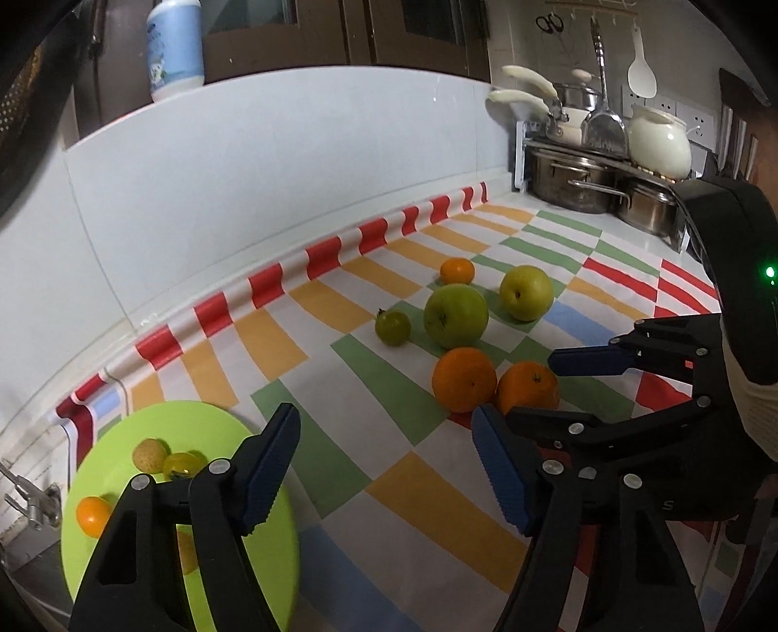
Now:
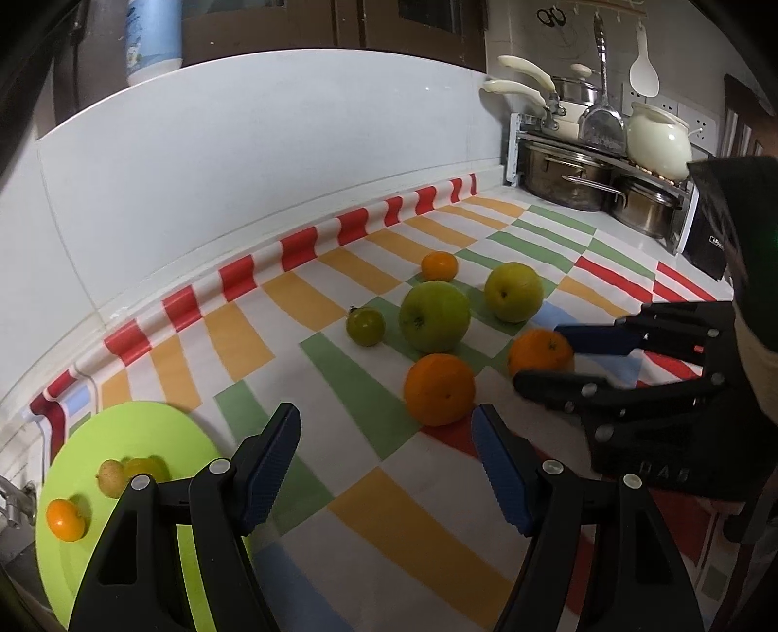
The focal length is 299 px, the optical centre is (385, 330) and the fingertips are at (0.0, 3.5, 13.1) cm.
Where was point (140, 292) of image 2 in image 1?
[170, 300]
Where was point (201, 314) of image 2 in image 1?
[231, 320]
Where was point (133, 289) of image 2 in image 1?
[163, 297]
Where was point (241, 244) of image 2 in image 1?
[268, 253]
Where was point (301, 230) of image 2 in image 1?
[325, 239]
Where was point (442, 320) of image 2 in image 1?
[463, 318]
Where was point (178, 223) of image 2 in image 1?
[208, 234]
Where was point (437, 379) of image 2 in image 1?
[462, 370]
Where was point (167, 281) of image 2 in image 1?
[197, 289]
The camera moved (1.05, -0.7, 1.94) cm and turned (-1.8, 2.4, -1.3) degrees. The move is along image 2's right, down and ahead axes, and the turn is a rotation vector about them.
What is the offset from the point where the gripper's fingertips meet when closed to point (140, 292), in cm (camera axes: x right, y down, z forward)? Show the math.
Same point in image 1: (170, 300)
Lens distortion: too large to triangulate
Depth ~ 21.9 cm
Right of the camera ~ -24.0 cm
Down from the camera ~ -3.7 cm
From the fingertips = (right, down, depth) - fingertips = (-24.0, -3.7, 21.9) - (0.0, 3.5, 13.1) = (-24.0, -7.2, 8.8) cm
Between the fingers? no
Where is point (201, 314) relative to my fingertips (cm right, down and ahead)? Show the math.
Same point in image 1: (231, 320)
Lens distortion: too large to triangulate
Depth ~ 26.0 cm
Right of the camera ~ -18.5 cm
Down from the camera ~ -1.6 cm
From the fingertips = (right, down, depth) - fingertips = (-18.5, -1.6, 26.0) - (0.0, 3.5, 13.1) = (-18.5, -5.1, 12.9) cm
Between the fingers? no
